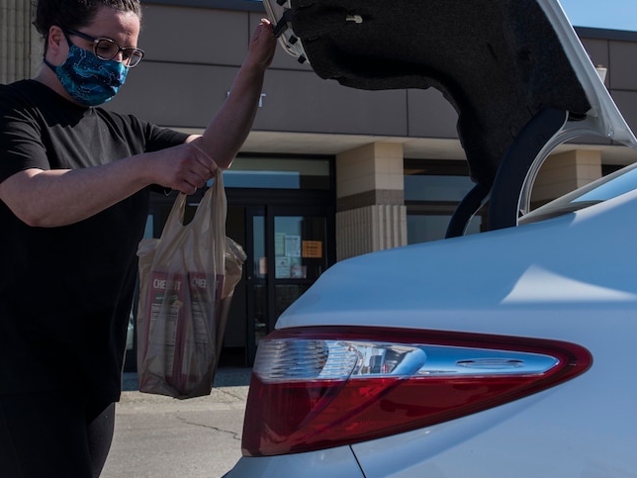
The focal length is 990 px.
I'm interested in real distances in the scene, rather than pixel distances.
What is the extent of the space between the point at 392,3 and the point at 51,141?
0.91 meters

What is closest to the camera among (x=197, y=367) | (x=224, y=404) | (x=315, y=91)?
(x=197, y=367)

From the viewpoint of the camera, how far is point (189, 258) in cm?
270

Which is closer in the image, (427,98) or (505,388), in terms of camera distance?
(505,388)

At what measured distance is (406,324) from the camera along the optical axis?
1.60 m

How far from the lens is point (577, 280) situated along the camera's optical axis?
1582 millimetres

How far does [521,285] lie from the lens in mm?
1598

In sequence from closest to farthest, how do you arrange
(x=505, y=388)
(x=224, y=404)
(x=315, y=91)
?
1. (x=505, y=388)
2. (x=224, y=404)
3. (x=315, y=91)

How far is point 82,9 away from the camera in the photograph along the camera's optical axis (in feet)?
8.14

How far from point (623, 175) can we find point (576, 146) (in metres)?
13.1

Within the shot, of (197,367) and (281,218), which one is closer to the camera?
(197,367)

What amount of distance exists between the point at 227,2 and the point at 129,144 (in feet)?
32.2

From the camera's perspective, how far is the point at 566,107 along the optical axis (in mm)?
2119

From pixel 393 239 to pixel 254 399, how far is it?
1203 cm

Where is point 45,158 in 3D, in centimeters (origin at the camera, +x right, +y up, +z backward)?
(-63, 18, -230)

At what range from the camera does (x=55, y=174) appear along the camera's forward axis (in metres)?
2.17

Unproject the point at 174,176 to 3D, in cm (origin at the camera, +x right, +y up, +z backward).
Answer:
(-31, 14, -217)

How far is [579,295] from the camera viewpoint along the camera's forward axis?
1.56 m

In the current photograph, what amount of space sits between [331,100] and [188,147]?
1072 cm

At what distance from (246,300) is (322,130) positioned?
9.63 ft

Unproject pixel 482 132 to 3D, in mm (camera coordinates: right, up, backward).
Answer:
(513, 335, -3078)

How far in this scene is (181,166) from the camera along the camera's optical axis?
2.18m
